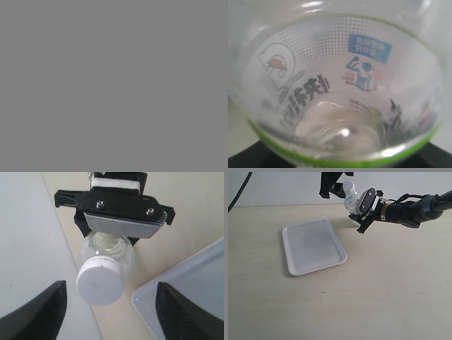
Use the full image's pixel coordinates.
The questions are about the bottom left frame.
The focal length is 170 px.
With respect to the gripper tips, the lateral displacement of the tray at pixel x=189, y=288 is 13 cm to the right.
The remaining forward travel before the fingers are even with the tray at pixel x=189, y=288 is 16 cm.
